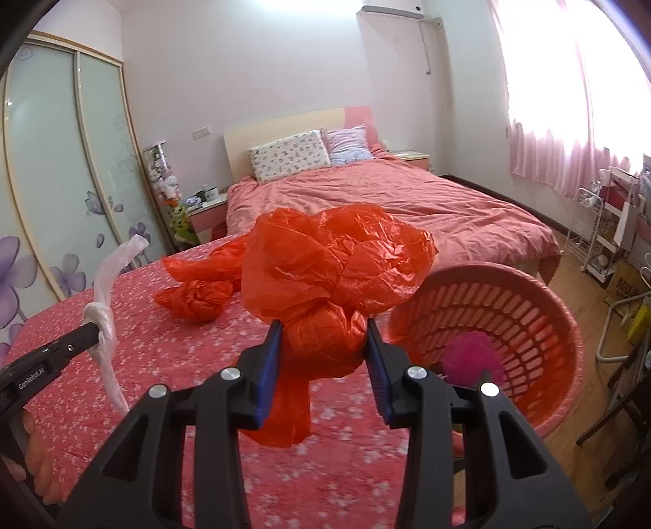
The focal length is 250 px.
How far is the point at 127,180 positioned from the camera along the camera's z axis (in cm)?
154.3

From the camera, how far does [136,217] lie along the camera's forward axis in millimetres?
1657

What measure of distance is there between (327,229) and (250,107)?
95.50 inches

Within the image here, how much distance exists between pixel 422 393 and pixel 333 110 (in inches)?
100.96

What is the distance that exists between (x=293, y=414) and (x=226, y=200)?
2.108m

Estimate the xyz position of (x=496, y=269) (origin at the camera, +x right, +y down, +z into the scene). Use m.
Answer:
(0.256, 0.004, 0.308)

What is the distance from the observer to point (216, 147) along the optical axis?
2028 mm

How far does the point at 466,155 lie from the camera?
7.942 ft

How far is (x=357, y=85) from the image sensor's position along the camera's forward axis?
2066mm

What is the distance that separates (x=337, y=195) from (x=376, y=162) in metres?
0.819

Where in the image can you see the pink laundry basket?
(541,309)

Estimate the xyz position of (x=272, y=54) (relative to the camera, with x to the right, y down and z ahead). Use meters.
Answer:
(-0.492, -2.009, 1.702)

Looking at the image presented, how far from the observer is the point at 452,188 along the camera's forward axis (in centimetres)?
130.2

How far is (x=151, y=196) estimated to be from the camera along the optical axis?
1956 millimetres

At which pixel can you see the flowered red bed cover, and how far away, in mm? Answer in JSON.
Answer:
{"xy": [122, 357], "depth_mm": 260}

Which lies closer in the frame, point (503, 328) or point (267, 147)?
point (503, 328)

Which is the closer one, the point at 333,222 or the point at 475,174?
the point at 333,222

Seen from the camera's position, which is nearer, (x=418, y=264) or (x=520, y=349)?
(x=418, y=264)

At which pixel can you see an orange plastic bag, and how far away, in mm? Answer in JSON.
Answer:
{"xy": [338, 264], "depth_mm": 118}

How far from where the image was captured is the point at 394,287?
122 millimetres
